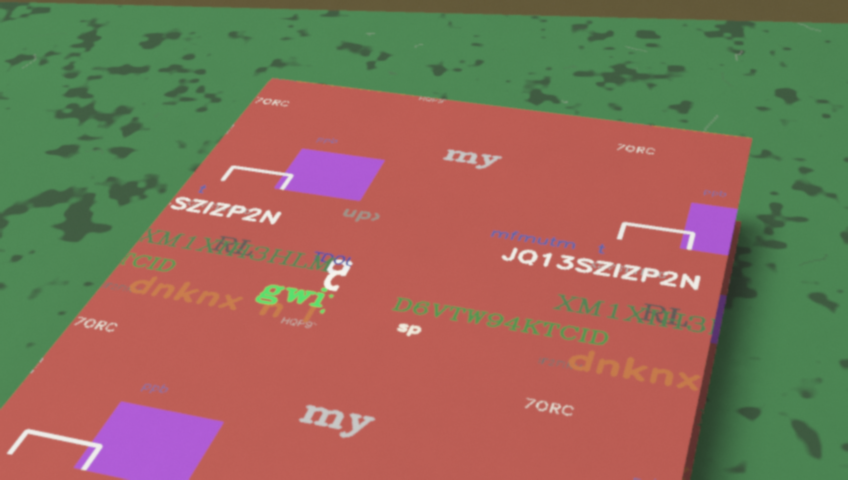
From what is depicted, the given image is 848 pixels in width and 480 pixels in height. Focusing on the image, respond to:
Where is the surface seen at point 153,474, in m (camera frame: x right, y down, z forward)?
(-0.045, 0.039, 0.223)

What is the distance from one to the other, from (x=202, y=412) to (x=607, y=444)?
0.231 ft

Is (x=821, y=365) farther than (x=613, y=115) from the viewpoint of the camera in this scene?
No

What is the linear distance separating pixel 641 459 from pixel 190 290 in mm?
96

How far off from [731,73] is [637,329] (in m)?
0.151

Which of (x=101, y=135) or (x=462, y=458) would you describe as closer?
(x=462, y=458)

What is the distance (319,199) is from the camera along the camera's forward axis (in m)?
0.289

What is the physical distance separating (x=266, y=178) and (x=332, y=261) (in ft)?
0.117

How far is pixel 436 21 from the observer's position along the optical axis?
412 mm

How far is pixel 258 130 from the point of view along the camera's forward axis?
314 mm

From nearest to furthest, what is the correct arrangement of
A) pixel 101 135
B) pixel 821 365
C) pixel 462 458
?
pixel 462 458 < pixel 821 365 < pixel 101 135

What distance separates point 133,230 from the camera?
0.324 metres

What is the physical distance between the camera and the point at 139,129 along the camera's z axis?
1.192ft

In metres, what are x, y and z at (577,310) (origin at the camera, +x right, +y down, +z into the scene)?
(0.029, 0.013, 0.255)

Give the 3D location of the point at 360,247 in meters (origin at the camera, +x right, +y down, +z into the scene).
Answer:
(-0.013, 0.002, 0.274)

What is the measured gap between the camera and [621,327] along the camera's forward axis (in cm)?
25.1

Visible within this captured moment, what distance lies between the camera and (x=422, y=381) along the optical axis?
9.45 inches

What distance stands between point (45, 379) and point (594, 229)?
113mm

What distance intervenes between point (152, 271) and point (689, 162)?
4.68 inches

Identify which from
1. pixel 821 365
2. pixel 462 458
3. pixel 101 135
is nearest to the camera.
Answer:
pixel 462 458

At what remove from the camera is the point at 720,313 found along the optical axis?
29.0 centimetres

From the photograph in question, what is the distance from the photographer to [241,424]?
23.2 centimetres

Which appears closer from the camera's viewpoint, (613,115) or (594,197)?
(594,197)
